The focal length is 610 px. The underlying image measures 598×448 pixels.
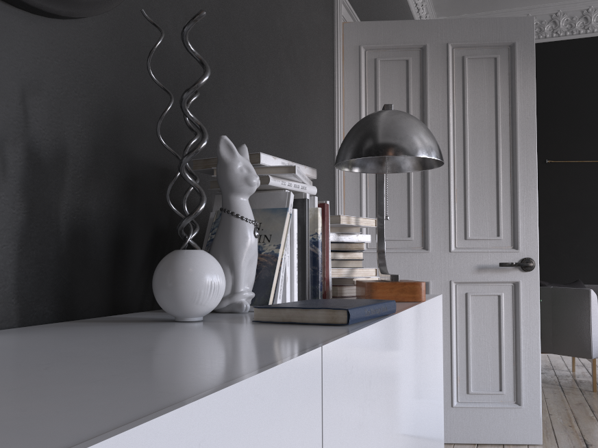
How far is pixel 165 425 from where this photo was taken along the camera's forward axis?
0.41m

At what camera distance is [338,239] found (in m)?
2.06

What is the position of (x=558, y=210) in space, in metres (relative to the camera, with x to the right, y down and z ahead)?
(2.91, -0.15, 6.79)

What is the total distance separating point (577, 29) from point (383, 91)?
445 cm

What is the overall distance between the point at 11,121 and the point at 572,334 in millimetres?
4644

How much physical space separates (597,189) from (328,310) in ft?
21.4

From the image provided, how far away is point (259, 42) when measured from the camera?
91.9 inches

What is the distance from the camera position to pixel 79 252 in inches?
51.9

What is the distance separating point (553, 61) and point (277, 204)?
636cm

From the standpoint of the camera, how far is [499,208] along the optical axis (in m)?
3.38

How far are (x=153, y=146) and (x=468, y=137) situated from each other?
7.46 feet

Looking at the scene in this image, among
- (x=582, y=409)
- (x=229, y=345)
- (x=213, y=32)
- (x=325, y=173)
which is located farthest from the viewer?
(x=582, y=409)

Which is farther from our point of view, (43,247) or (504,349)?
(504,349)

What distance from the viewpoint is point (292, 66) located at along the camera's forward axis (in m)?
2.69

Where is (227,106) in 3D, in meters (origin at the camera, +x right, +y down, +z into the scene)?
(-0.24, -0.39, 2.04)

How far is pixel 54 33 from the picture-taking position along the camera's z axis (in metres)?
1.27

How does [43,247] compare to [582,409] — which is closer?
[43,247]

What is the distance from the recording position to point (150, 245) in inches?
62.2

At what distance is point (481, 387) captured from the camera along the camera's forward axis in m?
3.32

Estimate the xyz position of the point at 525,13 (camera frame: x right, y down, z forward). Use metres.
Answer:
(2.57, -2.39, 6.96)

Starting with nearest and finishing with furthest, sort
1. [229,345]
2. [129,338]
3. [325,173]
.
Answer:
[229,345], [129,338], [325,173]

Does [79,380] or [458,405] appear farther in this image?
[458,405]

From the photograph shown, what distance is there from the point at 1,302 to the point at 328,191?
219 cm
